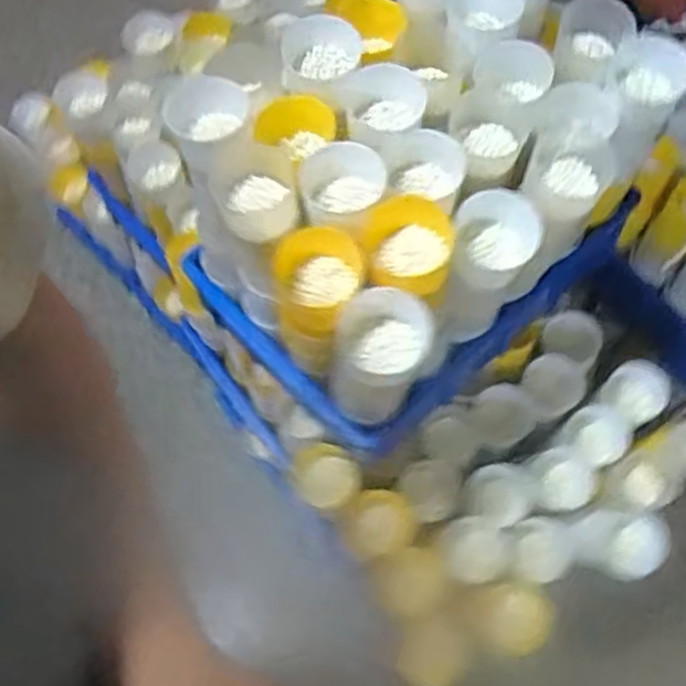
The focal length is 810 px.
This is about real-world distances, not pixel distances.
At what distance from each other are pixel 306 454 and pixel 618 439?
0.330 metres

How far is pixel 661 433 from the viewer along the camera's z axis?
0.838m

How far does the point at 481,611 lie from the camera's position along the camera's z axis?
789 mm

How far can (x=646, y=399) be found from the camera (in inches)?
33.40

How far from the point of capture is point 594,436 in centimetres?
85.2

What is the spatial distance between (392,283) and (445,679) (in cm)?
98.8

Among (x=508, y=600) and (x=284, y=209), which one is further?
(x=508, y=600)

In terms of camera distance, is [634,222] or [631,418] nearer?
[631,418]

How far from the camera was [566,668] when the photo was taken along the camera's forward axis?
132.1 cm

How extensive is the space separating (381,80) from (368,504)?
0.412 metres

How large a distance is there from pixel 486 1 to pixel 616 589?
3.335 feet

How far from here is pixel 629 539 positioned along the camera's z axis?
2.576 feet

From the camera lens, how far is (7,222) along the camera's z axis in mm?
309

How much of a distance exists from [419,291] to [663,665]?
40.24 inches

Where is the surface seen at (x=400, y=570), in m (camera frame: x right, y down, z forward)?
(0.059, 0.232, 0.823)

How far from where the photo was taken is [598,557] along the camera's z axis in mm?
792

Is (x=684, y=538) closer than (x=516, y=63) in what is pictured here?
No

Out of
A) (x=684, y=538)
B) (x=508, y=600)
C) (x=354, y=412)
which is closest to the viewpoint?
(x=354, y=412)

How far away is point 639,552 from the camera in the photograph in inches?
30.81

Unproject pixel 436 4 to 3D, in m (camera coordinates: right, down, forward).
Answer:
(0.081, -0.292, 0.702)

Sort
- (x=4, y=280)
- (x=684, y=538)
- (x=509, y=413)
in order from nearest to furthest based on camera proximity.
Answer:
(x=4, y=280) → (x=509, y=413) → (x=684, y=538)

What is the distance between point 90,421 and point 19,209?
142mm

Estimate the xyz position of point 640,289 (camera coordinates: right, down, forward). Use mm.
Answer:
(373, -66, 1003)
